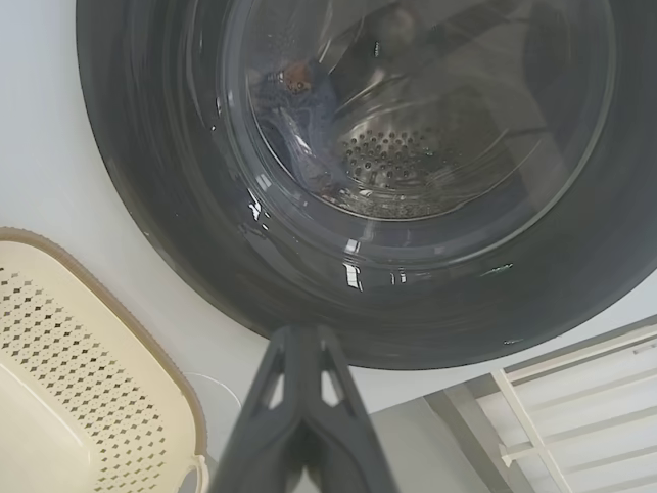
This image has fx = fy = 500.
Find the real distance, not the image one, between the clothes at <291, 111> and the white slatted rail at <644, 426>. [centimetres]
189.7
Range to the white slatted rail at <644, 426>? [centimetres]
172.7
Which has the larger depth value, pixel <656, 109> or pixel <465, 172>?
pixel <465, 172>
Distance from pixel <228, 204> to pixel <465, 172>? [centimetres]
20.2
Depth check: is pixel <228, 204> in front of pixel <399, 387> from the camera's point of view? (yes/no)
Yes.
Range to the clothes at <291, 111>? [centimetres]
42.5
Depth estimate for pixel <234, 242>, please. [centimetres]
42.7
nearer the camera? pixel <189, 88> or pixel <374, 287>
pixel <189, 88>
